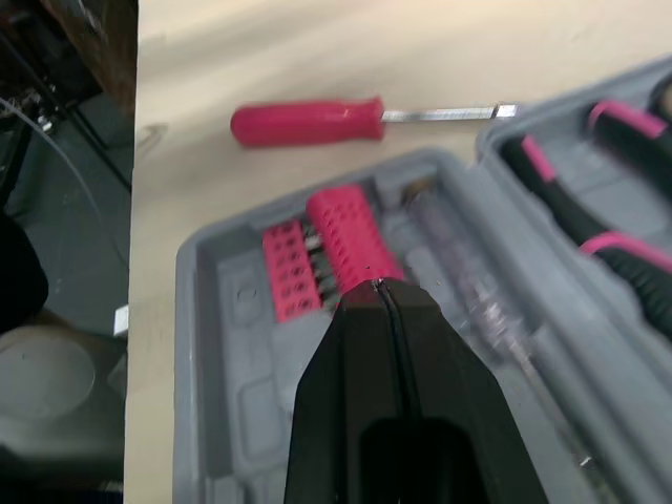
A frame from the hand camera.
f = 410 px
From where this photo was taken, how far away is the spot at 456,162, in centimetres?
The camera is 16.4 cm from the spot at 456,162.
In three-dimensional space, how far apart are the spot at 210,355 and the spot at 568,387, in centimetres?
11.0 cm
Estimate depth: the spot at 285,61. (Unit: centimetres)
30.2 cm, roughly.
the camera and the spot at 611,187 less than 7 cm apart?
no
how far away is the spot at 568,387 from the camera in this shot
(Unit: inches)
4.2 in or so.
